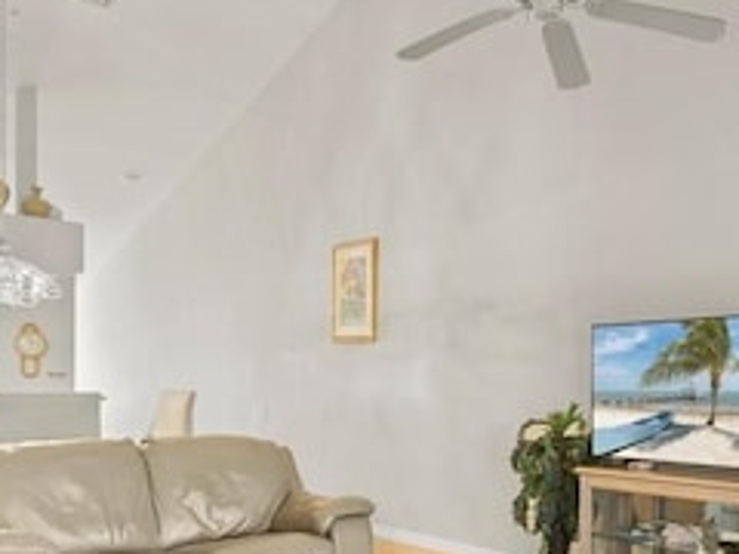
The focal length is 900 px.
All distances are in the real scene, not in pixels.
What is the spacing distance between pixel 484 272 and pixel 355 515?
2.00 m

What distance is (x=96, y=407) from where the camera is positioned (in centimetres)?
758

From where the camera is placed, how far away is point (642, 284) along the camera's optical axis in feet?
14.8

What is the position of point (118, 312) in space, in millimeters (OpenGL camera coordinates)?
(-2458, -423, -9890)

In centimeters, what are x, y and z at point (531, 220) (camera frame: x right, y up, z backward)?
(95, 32, -518)

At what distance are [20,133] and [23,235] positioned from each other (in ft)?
2.60

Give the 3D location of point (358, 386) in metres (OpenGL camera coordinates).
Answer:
(-0.04, -0.80, -6.50)

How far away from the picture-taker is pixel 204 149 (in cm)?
850

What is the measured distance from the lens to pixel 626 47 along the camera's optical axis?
15.4 feet

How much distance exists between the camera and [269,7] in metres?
6.96

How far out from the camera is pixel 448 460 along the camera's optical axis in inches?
222

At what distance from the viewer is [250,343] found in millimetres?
7819

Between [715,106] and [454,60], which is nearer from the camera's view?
[715,106]

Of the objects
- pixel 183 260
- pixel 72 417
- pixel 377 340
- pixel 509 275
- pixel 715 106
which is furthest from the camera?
pixel 183 260

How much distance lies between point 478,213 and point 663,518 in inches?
88.7

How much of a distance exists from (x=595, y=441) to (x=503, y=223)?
155 centimetres

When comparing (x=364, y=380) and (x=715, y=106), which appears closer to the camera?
(x=715, y=106)

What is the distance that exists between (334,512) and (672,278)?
200cm

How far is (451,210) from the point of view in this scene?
226 inches

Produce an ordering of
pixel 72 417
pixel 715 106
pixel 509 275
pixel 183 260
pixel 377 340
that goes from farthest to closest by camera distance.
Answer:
pixel 183 260 > pixel 72 417 > pixel 377 340 > pixel 509 275 > pixel 715 106

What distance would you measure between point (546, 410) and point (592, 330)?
717 millimetres

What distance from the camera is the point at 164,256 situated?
9.14 metres

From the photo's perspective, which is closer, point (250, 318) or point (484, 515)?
point (484, 515)
